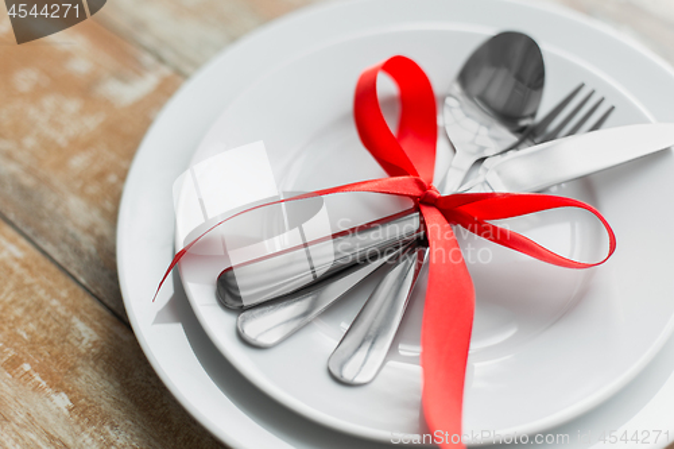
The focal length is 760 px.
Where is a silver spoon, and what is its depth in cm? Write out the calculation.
Pixel: (481, 135)
Opposite edges: (347, 380), (525, 35)
Size in the image = √((525 − 347)² + (380 − 35)²) = 388 px
Actual size ≈ 20.2 cm
Depth = focal length × actual size ÷ size in the image = 760 × 20.2 ÷ 388 = 39.6 cm
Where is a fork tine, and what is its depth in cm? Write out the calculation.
Pixel: (553, 115)
Opposite edges: (530, 138), (584, 84)
Size in the image = √((584 − 530)² + (138 − 84)²) = 76 px
Actual size ≈ 4.0 cm
Depth = focal length × actual size ÷ size in the image = 760 × 4.0 ÷ 76 = 40.0 cm
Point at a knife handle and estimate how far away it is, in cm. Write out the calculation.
Pixel: (312, 268)
Opposite edges: (217, 295), (419, 223)
Size in the image = √((419 − 217)² + (295 − 223)²) = 214 px
Actual size ≈ 9.7 cm
Depth = focal length × actual size ÷ size in the image = 760 × 9.7 ÷ 214 = 34.4 cm
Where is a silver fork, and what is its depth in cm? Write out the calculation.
Pixel: (337, 285)
Opposite edges: (264, 347), (601, 99)
Size in the image = √((601 − 264)² + (347 − 99)²) = 418 px
Actual size ≈ 18.3 cm
Depth = focal length × actual size ÷ size in the image = 760 × 18.3 ÷ 418 = 33.3 cm
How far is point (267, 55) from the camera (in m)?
0.43
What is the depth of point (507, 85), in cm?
39.9
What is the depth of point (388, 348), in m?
0.33
